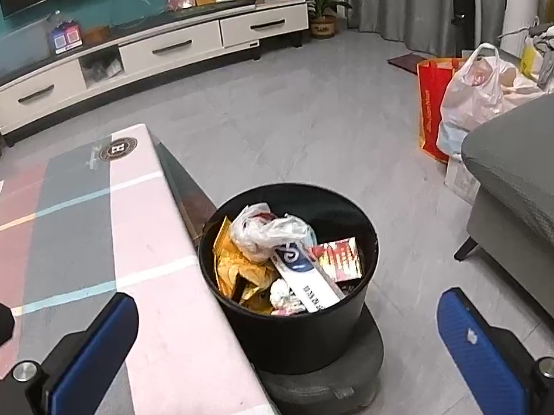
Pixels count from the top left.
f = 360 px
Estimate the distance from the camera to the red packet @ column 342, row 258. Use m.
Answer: 0.469 m
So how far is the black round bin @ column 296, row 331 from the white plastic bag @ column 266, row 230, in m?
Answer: 0.123 m
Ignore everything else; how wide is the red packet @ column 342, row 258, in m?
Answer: 0.053 m
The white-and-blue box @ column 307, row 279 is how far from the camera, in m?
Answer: 0.443 m
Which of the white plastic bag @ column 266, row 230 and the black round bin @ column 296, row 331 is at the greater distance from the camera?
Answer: the white plastic bag
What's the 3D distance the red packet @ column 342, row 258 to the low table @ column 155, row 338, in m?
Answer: 0.257 m
